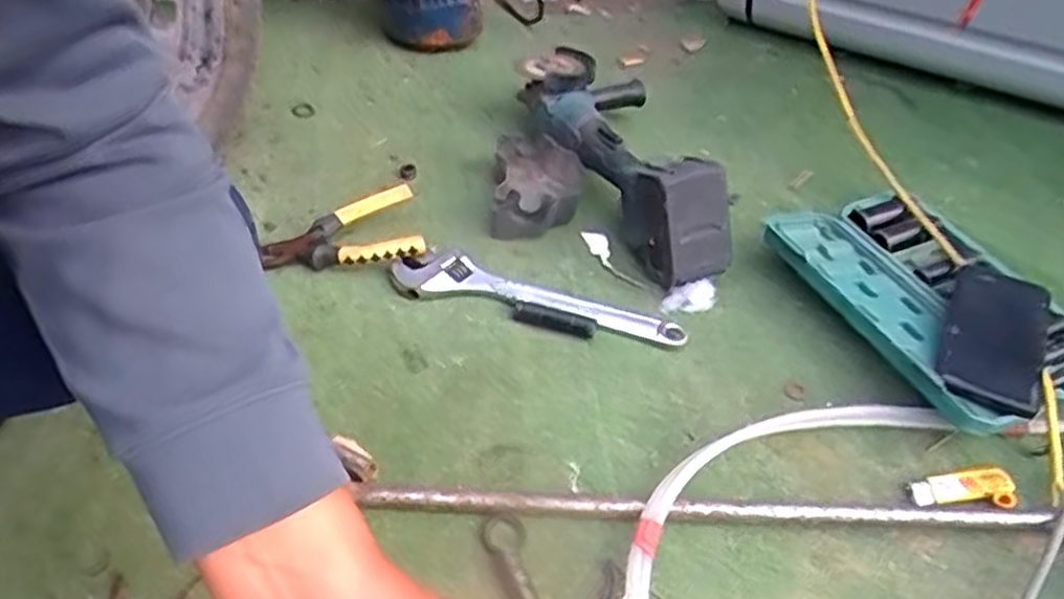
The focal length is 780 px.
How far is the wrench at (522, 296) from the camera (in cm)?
76.1
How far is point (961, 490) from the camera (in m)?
0.615
